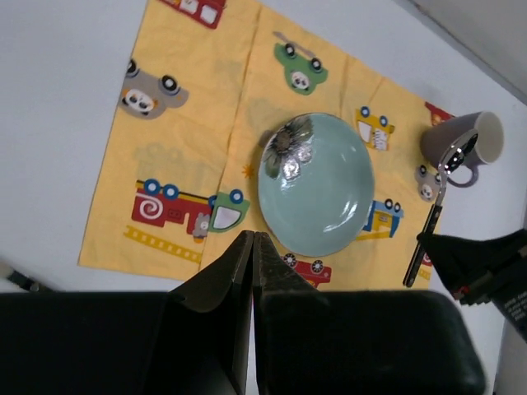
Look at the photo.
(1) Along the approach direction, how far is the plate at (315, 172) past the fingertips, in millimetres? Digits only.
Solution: 238
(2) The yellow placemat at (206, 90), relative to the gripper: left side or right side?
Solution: left
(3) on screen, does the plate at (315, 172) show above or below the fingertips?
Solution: above
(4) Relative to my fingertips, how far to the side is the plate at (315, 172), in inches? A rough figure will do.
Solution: right by 3
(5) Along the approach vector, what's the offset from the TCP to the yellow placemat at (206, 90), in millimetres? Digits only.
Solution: 267
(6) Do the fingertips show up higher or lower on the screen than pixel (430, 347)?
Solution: higher
